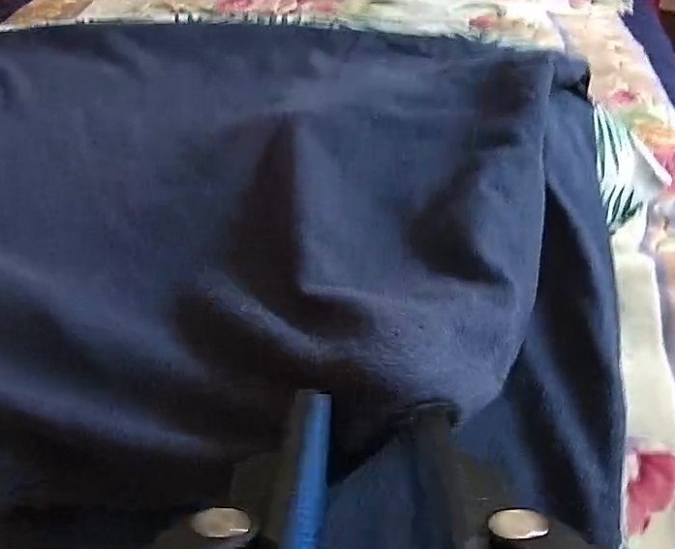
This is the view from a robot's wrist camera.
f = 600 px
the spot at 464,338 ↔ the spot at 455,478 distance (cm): 9.1
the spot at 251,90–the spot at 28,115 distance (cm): 14.6
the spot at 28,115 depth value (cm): 33.5
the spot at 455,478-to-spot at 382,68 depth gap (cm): 23.6
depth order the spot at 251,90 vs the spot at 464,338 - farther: spot at 251,90
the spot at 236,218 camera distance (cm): 24.3
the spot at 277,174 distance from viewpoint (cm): 24.9
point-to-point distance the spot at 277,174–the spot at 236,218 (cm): 2.5
